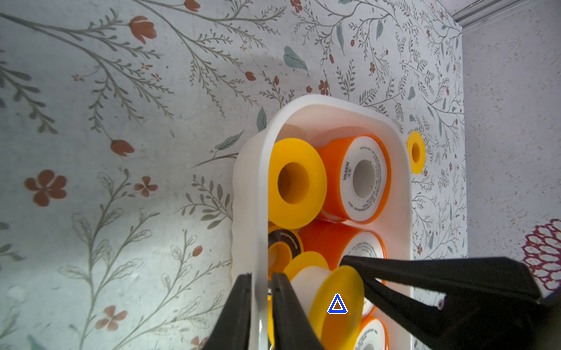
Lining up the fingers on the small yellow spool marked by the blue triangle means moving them 39 millimetres right and 22 millimetres down.
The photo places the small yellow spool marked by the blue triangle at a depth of 109 millimetres.
